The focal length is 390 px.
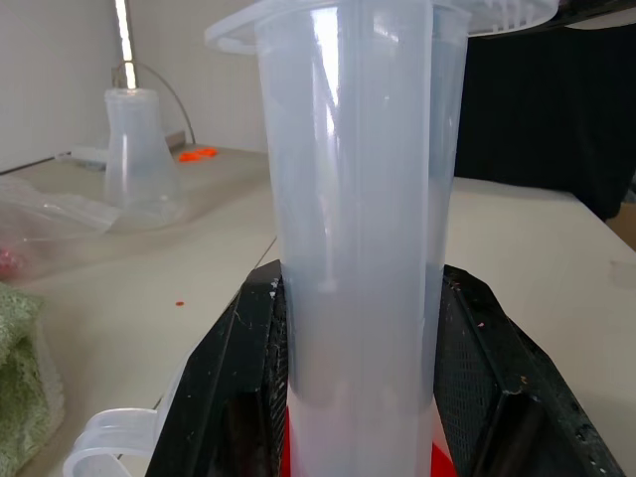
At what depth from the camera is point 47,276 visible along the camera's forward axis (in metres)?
0.316

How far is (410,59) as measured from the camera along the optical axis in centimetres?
6.3

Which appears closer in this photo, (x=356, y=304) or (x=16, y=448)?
(x=356, y=304)

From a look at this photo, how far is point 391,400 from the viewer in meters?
0.081

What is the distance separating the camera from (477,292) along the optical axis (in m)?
0.076

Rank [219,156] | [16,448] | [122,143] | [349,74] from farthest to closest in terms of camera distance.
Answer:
[219,156] → [122,143] → [16,448] → [349,74]

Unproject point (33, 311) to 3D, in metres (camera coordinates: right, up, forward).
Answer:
(-0.181, -0.045, 0.247)

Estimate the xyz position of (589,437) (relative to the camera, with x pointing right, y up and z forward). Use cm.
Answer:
(3.9, -2.8, 5.5)

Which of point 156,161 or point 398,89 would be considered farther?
point 156,161

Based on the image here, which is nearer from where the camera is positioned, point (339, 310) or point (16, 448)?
point (339, 310)

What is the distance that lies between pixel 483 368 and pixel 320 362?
0.104 feet

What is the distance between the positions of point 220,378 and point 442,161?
0.053 metres

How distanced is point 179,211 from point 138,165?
0.067 m

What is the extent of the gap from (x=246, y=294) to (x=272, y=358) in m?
0.015

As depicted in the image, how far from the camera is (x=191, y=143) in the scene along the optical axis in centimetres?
83.9

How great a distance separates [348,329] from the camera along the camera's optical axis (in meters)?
0.076

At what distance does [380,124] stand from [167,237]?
14.54 inches

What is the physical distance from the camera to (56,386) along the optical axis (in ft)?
0.706

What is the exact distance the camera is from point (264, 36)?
0.234 feet

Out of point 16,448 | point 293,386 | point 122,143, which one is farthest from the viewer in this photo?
point 122,143

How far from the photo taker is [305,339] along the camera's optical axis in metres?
0.081

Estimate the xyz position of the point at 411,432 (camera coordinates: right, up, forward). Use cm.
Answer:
(2.0, -4.2, 8.5)

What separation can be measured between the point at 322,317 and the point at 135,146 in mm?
388
